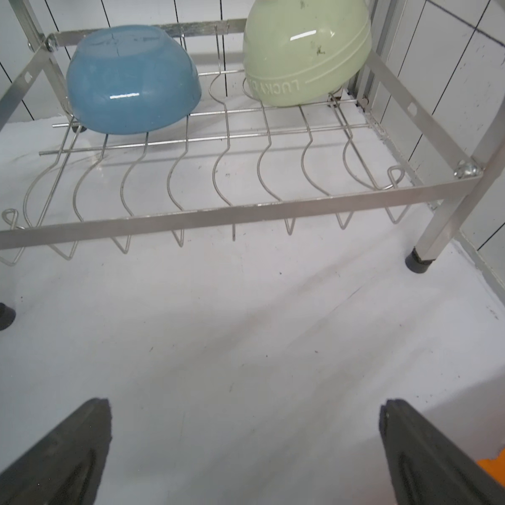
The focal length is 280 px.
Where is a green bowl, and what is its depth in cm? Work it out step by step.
Location: (306, 39)
Edge pixels: (244, 53), (368, 53)
Apparent size = 368 - 244 = 124 px
True size ≈ 10.3 cm
Distance from the camera = focal length × true size / apparent size = 280 × 10.3 / 124 = 23.3 cm
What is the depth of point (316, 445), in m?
0.158
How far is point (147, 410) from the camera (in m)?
0.169
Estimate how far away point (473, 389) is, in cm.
17.3
